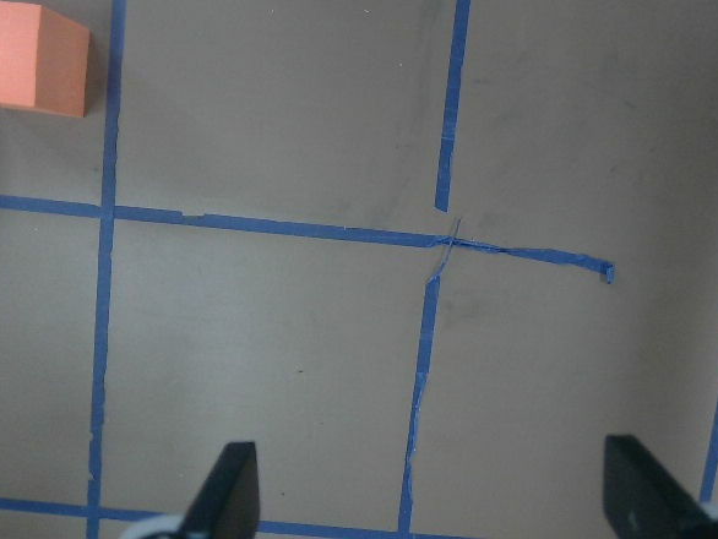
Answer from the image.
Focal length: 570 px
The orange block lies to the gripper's left.
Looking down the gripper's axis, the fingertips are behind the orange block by 20.5 cm.
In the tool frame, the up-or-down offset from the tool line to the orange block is 16.1 cm up.
